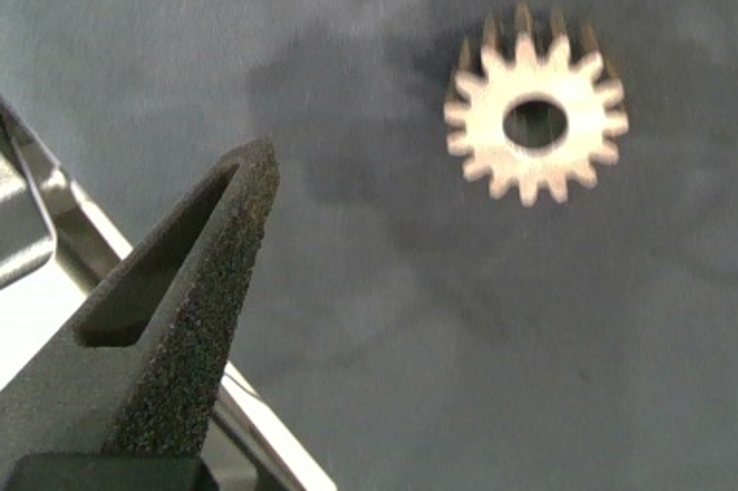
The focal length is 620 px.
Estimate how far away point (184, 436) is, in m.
0.084
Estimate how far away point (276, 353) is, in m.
0.227
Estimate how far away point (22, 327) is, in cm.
27.3
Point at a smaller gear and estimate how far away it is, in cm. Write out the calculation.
Location: (537, 119)
Opposite edges: (452, 85), (626, 132)
Span in the image = sqrt((626 - 452)^2 + (132 - 85)^2) = 180 px
Real span: about 4.2 cm
Depth = focal length * real span / span in the image = 620 * 4.2 / 180 = 14.5 cm
